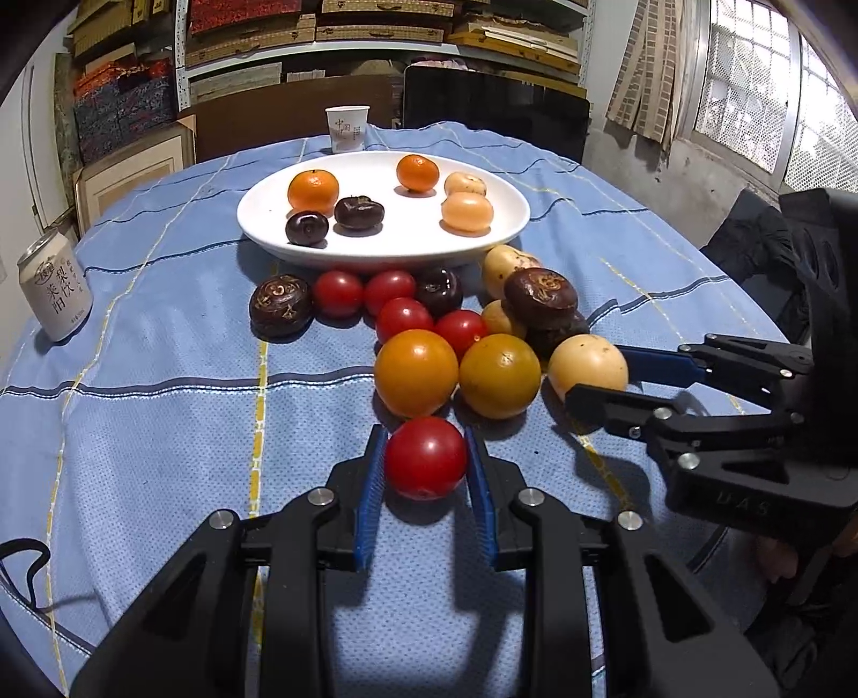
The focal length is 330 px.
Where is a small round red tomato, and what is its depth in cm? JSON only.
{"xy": [425, 458], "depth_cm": 10.4}
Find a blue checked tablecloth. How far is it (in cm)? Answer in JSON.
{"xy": [161, 408], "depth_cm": 13.8}
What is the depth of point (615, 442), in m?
0.145
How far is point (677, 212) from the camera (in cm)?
108.2
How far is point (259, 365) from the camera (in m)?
0.165
